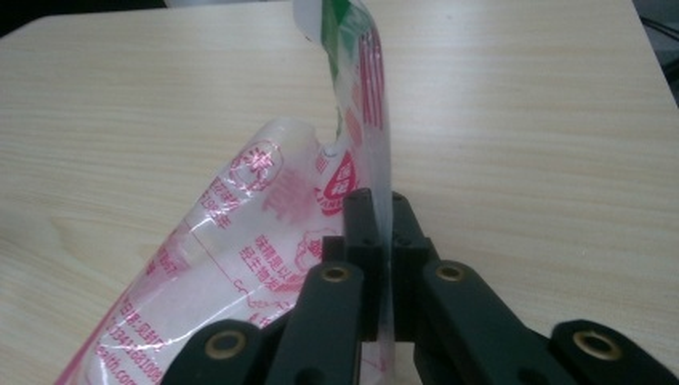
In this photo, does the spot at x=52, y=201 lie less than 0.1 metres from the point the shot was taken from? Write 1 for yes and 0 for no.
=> 0
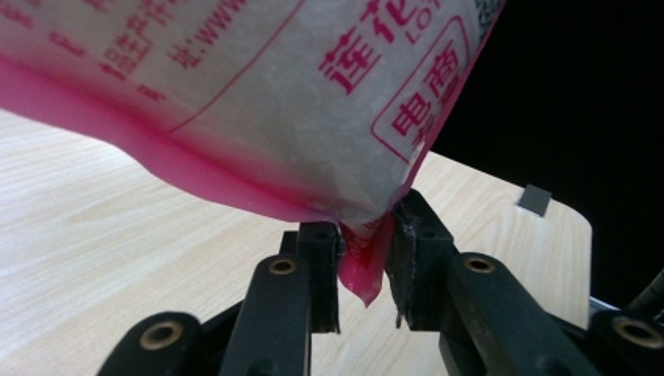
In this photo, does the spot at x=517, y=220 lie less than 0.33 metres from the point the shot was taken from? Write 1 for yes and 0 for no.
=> 1
